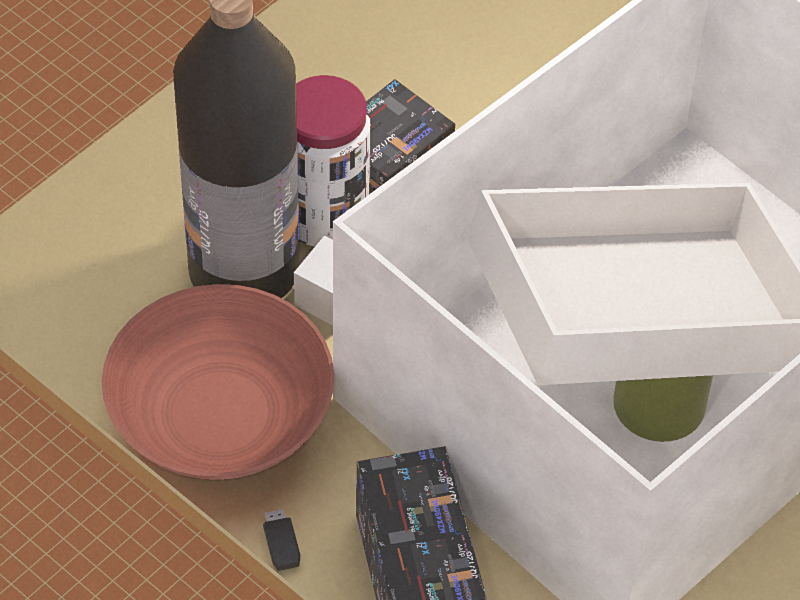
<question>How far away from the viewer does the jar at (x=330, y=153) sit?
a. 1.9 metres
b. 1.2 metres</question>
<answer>a</answer>
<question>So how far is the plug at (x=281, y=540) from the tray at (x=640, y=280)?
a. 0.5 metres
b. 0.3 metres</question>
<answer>b</answer>
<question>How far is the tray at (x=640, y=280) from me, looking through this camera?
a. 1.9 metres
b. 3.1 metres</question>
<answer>a</answer>
